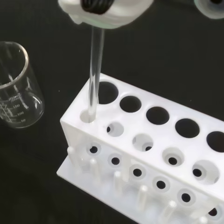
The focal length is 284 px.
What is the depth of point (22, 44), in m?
0.473
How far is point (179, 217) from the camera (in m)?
0.308
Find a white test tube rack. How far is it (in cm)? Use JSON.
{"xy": [144, 153], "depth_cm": 25.9}
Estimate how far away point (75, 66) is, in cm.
43.6
